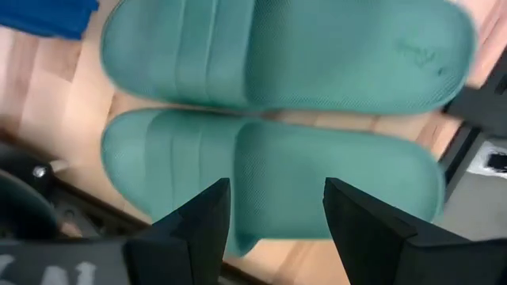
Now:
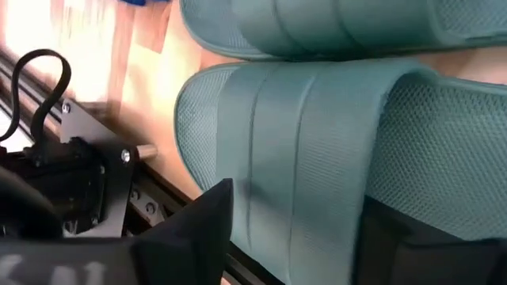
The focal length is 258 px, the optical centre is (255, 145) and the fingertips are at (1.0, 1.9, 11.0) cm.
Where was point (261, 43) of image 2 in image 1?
[166, 97]
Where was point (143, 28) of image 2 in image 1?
[49, 57]
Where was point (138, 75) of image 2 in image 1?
[44, 97]
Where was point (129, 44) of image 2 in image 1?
[31, 68]
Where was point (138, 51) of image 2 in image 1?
[44, 76]
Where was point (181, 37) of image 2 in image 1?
[94, 72]
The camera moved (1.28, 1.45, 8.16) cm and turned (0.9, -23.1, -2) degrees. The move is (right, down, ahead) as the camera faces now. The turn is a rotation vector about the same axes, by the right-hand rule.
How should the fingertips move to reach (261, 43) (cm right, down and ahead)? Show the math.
In image 1: (166, 97)
Lens distortion: small
Without the rotation = (166, 97) rotated by (-0.9, 23.1, 2) degrees = (275, 102)
Disparity in y = 102 - 43 = 59 px
Pixels from centre = 102 - 145 = -43 px
Depth = (focal length · move down - pixels from centre · move ahead) / disparity = (258 · 1.45 - (-43) · 8.16) / 59 = (374.1 - (-350.88)) / 59 = 724.98 / 59 = 12.3 cm
Right of the camera = (x - centre x) · depth / focal length = (261 - 255) · 12.3 / 258 = 0.3 cm
Down from the camera = (y - centre y) · depth / focal length = (43 - 145) · 12.3 / 258 = -4.9 cm
Offset = (right, down, depth) - fingertips = (0.3, -4.9, 12.3) - (1.0, 1.9, 11.0) = (-0.7, -6.8, 1.3) cm
Between the fingers? no
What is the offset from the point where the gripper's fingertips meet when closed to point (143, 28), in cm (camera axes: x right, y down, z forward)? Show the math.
In image 1: (49, 57)
Lens distortion: small
Without the rotation = (49, 57) rotated by (-0.9, 23.1, 2) degrees = (186, 73)
Disparity in y = 73 - 28 = 45 px
Pixels from centre = 73 - 145 = -72 px
Depth = (focal length · move down - pixels from centre · move ahead) / disparity = (258 · 1.45 - (-72) · 8.16) / 45 = (374.1 - (-587.52)) / 45 = 961.62 / 45 = 21.4 cm
Right of the camera = (x - centre x) · depth / focal length = (143 - 255) · 21.4 / 258 = -9.3 cm
Down from the camera = (y - centre y) · depth / focal length = (28 - 145) · 21.4 / 258 = -9.7 cm
Offset = (right, down, depth) - fingertips = (-9.3, -9.7, 21.4) - (1.0, 1.9, 11.0) = (-10.3, -11.6, 10.4) cm
Between the fingers? no
